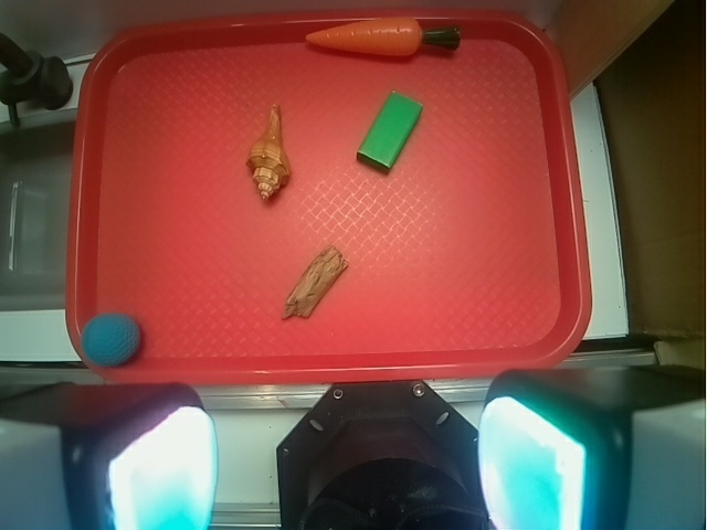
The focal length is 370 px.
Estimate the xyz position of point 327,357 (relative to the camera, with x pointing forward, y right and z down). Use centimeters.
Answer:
(28.4, -0.7, 6.8)

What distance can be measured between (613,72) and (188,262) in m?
0.390

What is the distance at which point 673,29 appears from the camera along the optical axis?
0.208 metres

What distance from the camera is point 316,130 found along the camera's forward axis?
304 millimetres

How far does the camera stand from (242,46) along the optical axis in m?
0.314

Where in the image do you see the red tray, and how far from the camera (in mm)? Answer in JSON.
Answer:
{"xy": [557, 166], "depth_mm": 288}

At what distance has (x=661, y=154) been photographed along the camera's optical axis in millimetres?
243

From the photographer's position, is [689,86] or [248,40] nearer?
[689,86]

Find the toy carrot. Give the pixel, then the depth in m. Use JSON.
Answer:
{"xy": [373, 39], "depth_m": 0.297}

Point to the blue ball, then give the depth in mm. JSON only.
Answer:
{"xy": [112, 338], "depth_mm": 269}

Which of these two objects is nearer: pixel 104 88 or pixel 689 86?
pixel 689 86

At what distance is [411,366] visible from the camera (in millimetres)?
273

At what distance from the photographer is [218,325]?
29.2 centimetres

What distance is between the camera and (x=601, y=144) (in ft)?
0.966

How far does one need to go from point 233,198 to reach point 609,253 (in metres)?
0.313

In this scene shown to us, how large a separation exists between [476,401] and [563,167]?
20.0 centimetres

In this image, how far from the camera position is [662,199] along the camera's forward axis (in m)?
0.245

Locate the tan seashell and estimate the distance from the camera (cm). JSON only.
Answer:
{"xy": [267, 168], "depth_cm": 27.5}

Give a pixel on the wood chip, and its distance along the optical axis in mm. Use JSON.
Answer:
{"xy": [314, 284], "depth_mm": 279}

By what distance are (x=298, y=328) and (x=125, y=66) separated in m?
0.287

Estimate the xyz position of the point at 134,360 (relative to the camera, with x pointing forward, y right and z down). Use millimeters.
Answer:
(289, -164, 73)

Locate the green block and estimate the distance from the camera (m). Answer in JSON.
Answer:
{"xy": [390, 133], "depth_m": 0.288}
